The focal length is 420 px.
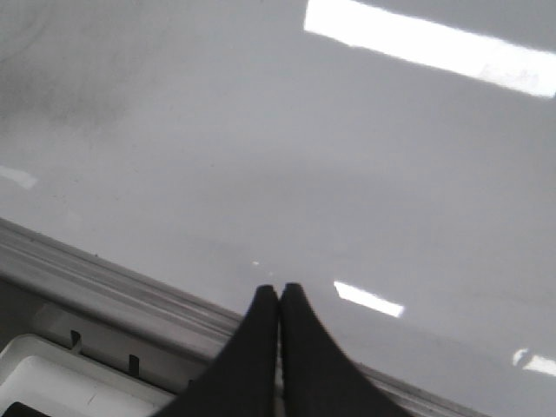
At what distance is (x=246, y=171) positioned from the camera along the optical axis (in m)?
0.170

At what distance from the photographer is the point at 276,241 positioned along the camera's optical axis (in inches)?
6.58

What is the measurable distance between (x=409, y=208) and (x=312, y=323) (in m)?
0.088

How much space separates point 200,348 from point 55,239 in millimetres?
72

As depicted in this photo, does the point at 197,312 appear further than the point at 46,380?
No

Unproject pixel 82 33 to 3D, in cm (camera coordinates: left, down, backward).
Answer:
(8.3, -6.9, -17.9)

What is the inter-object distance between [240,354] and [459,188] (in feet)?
0.388

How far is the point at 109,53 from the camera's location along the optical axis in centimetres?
17.8

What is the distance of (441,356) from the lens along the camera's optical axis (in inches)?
6.28

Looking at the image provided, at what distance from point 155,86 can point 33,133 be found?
5.4 cm

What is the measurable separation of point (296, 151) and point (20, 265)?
11.8 cm

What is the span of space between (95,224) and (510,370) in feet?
0.550

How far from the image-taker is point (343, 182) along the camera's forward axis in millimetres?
167

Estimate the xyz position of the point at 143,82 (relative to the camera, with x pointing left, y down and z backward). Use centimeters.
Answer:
(5.7, -4.8, -17.6)

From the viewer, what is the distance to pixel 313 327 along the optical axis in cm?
9.0

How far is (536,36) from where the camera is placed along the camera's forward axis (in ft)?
0.545

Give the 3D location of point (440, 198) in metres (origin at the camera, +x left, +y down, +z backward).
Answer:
(-0.061, 0.000, -0.164)

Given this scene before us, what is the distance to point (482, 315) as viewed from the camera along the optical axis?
0.524ft

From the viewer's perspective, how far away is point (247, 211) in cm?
16.9

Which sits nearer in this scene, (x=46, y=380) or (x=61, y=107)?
(x=61, y=107)

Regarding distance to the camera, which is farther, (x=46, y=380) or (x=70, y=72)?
(x=46, y=380)
